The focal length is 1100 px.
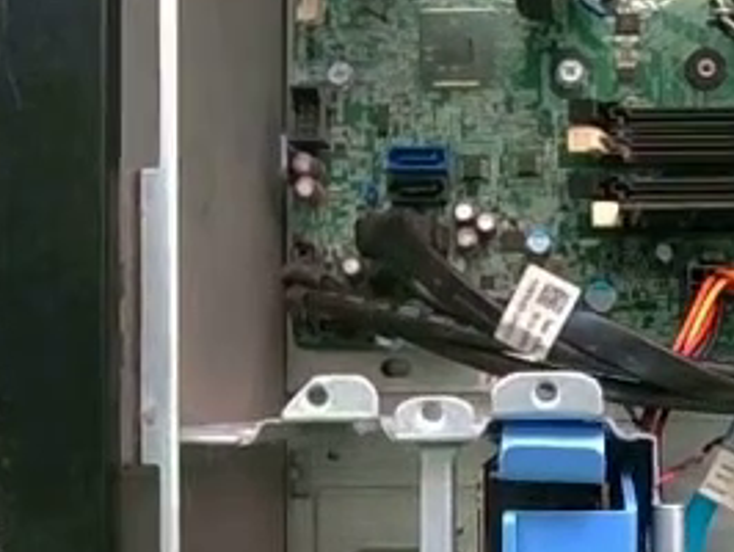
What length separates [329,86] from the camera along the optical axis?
0.326m

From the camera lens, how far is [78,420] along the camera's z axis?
164mm

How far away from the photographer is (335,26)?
330 millimetres

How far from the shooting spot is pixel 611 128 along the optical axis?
0.981 feet

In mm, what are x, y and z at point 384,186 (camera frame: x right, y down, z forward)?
(6, -25, 321)

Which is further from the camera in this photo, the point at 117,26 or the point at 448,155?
the point at 448,155

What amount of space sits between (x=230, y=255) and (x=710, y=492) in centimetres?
13.1

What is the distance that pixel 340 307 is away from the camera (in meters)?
0.273

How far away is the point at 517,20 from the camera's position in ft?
1.052

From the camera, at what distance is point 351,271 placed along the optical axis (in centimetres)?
31.1

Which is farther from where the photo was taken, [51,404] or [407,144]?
[407,144]

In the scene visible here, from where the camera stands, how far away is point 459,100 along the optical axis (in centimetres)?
32.1

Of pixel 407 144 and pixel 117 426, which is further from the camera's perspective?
pixel 407 144

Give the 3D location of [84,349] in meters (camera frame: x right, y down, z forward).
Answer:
(-0.040, 0.011, 0.165)

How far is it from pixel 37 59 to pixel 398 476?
188 mm

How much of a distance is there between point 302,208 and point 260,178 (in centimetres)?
2.6

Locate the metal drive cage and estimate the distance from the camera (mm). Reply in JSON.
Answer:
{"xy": [360, 404], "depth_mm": 174}

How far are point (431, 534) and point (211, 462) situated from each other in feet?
0.339
